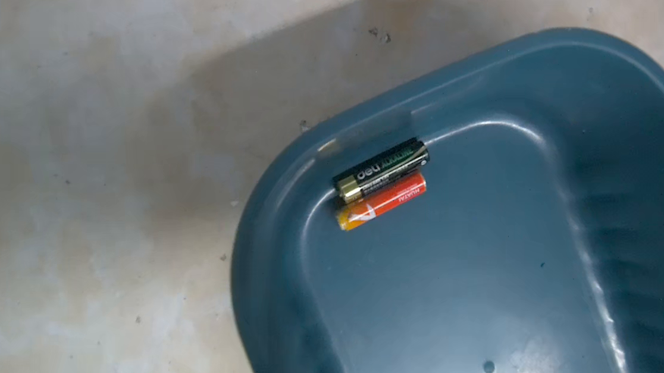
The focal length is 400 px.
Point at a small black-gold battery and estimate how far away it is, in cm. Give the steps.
Pixel: (405, 156)
Edge pixels: (337, 192), (426, 148)
Apparent size = √((426 - 337)² + (192 - 148)²) = 99 px
Physical size ≈ 4.4 cm
Distance = focal length × physical size / apparent size = 400 × 4.4 / 99 = 17.8 cm
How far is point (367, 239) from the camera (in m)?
0.186
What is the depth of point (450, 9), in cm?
19.3
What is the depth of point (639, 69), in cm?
13.3
